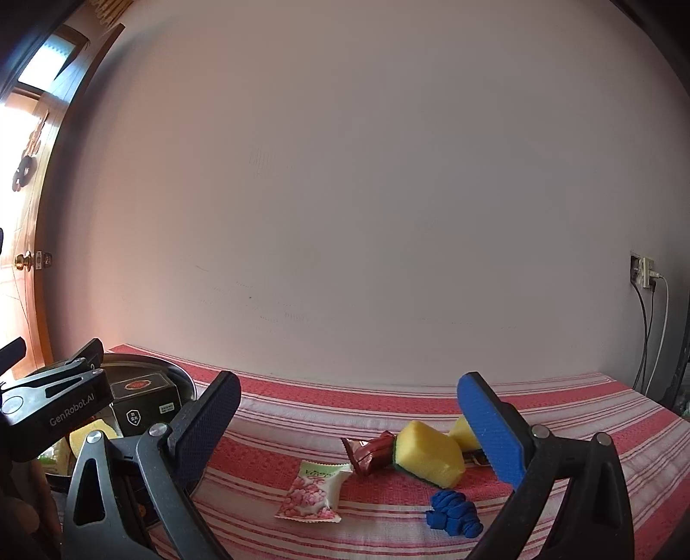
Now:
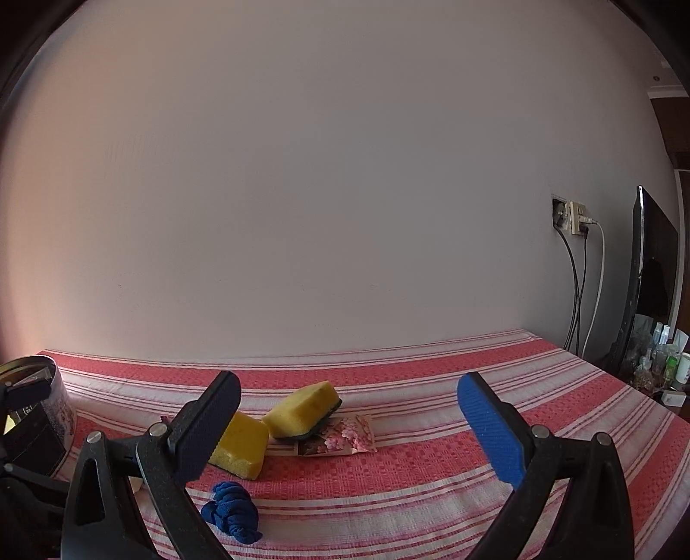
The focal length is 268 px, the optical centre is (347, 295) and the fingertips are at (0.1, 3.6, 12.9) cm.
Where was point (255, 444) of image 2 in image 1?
[457, 458]
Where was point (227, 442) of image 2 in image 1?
[443, 456]
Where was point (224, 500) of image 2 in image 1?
[452, 505]
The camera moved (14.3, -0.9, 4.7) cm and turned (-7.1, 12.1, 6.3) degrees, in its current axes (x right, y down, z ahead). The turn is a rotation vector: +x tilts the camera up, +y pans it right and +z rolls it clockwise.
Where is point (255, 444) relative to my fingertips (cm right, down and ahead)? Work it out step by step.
In image 1: (457, 458)
Lens distortion: too large to triangulate
Estimated depth ~ 18.2 cm
Right of the camera ~ -7.3 cm
Down from the camera ~ 12.1 cm
From the fingertips = (right, down, depth) - fingertips = (-7.3, 12.1, 18.2) - (0.1, 3.6, 12.9) = (-7.4, 8.5, 5.3) cm
Between the fingers? no
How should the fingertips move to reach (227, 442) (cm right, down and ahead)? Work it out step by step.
In image 1: (443, 456)
Lens distortion: too large to triangulate
Estimated depth ~ 16.6 cm
Right of the camera ~ -9.1 cm
Down from the camera ~ 11.2 cm
From the fingertips = (right, down, depth) - fingertips = (-9.1, 11.2, 16.6) - (0.1, 3.6, 12.9) = (-9.2, 7.6, 3.7) cm
Between the fingers? no
